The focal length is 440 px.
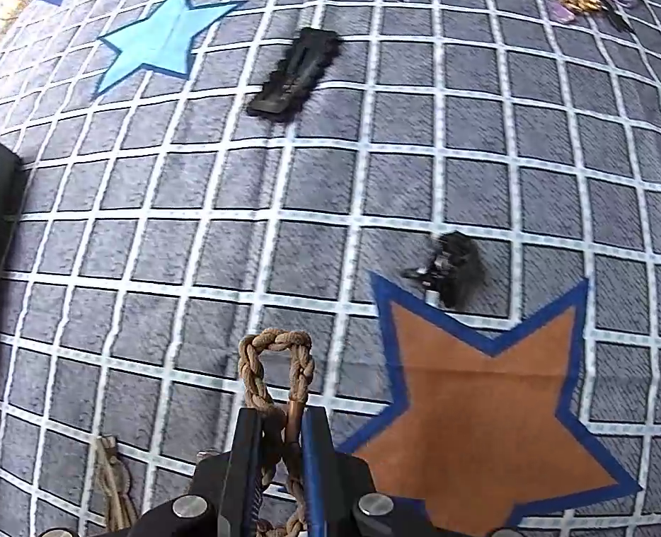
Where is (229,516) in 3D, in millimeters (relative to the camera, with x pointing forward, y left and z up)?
(72, 18, -47)

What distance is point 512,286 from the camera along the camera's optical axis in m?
0.189

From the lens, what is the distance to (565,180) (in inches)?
7.97

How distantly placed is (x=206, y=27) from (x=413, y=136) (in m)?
0.182

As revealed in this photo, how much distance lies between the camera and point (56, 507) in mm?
179

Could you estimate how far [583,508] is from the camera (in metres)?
0.149

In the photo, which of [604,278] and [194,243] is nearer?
[604,278]

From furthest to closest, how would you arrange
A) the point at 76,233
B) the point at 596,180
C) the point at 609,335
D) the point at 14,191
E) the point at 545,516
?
the point at 14,191
the point at 76,233
the point at 596,180
the point at 609,335
the point at 545,516

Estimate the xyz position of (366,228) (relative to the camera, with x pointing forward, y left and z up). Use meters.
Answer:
(0.207, -0.017, 0.019)

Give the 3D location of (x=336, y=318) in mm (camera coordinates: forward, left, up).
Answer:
(195, -3, -22)

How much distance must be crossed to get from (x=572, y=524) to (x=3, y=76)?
0.572 meters

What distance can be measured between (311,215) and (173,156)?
0.095m

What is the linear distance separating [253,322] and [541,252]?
142 mm

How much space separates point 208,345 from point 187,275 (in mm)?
39

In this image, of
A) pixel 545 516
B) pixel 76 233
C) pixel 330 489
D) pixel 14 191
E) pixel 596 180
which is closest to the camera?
pixel 330 489

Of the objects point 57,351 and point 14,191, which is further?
point 14,191

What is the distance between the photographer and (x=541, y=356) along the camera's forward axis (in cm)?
17.6

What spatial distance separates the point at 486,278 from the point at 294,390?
0.110 metres

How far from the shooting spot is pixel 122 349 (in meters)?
0.203

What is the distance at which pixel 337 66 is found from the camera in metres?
0.245

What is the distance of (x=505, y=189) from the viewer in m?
0.205

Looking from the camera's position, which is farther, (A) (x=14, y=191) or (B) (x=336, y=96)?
(A) (x=14, y=191)

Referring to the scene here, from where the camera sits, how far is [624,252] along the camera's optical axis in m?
0.186
